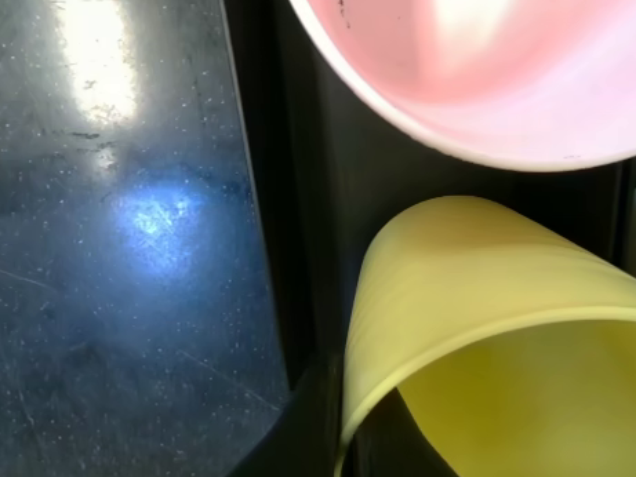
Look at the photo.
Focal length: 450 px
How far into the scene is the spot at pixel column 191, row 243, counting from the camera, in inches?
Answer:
5.9 in.
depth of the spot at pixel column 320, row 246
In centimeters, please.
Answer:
15.0 cm.
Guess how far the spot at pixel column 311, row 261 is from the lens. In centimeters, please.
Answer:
15.1 cm.
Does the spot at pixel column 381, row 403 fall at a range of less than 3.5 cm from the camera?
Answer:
No.
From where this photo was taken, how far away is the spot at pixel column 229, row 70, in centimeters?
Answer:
13.6 cm.
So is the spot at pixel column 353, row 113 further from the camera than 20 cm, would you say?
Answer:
No.
